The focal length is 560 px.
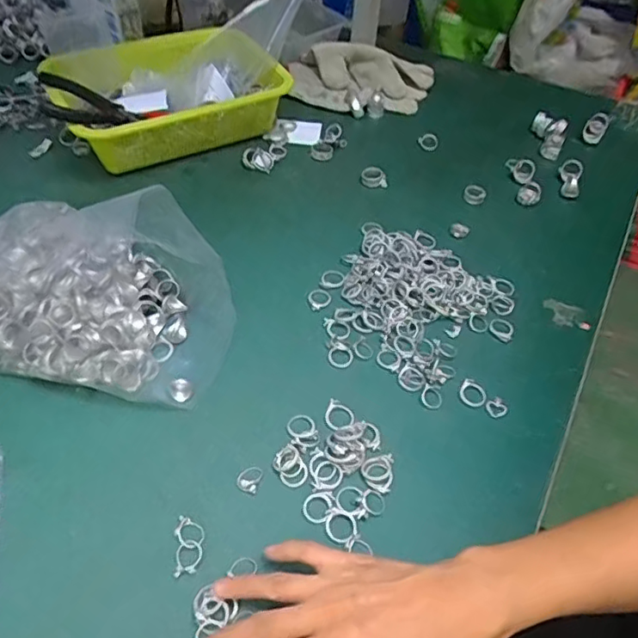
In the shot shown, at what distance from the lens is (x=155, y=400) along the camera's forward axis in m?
0.46

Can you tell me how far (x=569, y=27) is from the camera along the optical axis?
161.7 centimetres

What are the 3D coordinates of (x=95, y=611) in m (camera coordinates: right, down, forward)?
(-0.141, 0.186, 0.358)

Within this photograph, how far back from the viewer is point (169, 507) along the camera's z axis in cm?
40.6

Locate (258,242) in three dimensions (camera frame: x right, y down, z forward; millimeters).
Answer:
(-64, -81, 599)

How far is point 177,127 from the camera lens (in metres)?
0.68

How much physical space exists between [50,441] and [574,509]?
3.463ft

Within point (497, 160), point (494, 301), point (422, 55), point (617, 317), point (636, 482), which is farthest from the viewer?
point (617, 317)

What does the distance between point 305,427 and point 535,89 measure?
65.6 centimetres

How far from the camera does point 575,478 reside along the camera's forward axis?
1.22m

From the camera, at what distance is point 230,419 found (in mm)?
459

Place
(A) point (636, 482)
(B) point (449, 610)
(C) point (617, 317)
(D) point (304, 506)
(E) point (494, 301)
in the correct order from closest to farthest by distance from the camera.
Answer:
(B) point (449, 610), (D) point (304, 506), (E) point (494, 301), (A) point (636, 482), (C) point (617, 317)

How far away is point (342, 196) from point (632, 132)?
0.44 metres

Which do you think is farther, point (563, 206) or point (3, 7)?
point (3, 7)

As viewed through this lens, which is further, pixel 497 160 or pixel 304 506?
pixel 497 160

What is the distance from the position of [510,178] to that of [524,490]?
1.342 feet

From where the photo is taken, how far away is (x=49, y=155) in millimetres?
687

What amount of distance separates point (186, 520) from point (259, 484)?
0.186 ft

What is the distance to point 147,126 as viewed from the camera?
651 millimetres

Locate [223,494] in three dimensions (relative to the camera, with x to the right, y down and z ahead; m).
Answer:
(-0.070, 0.129, 0.413)

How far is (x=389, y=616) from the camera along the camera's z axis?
0.31 meters

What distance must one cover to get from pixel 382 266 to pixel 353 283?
38 mm

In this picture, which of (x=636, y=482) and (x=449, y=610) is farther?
(x=636, y=482)
